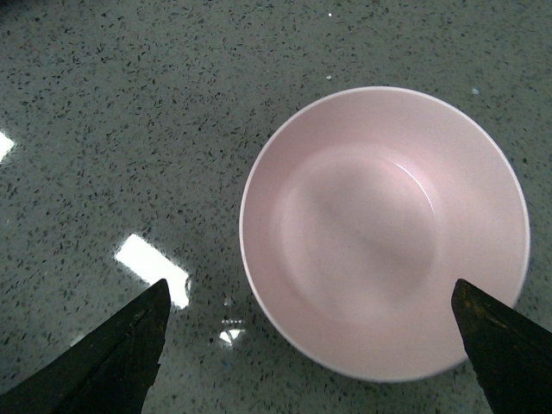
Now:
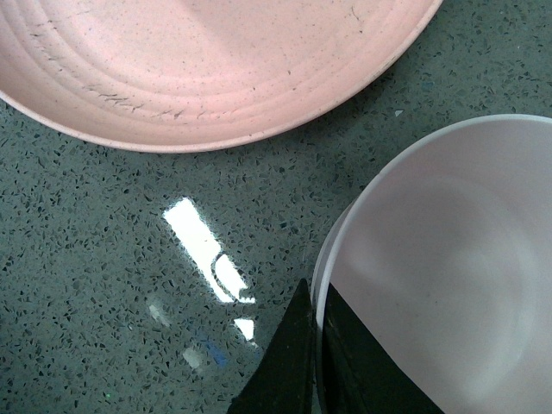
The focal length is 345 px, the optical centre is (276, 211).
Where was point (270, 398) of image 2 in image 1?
on the gripper
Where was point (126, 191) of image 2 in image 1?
out of view
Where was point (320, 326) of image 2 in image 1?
on the gripper
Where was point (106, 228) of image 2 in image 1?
out of view
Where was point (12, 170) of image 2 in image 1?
out of view
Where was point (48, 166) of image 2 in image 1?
out of view
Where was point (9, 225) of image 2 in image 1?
out of view
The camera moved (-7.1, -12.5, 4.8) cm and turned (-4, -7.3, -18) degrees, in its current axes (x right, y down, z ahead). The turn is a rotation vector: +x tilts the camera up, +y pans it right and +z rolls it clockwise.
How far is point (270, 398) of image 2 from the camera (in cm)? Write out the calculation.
In image 1: it moves with the camera, so can't triangulate
Estimated depth ≈ 6.0 cm
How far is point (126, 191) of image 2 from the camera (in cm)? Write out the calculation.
In image 1: out of view, so can't triangulate
Estimated depth ≈ 15.4 cm
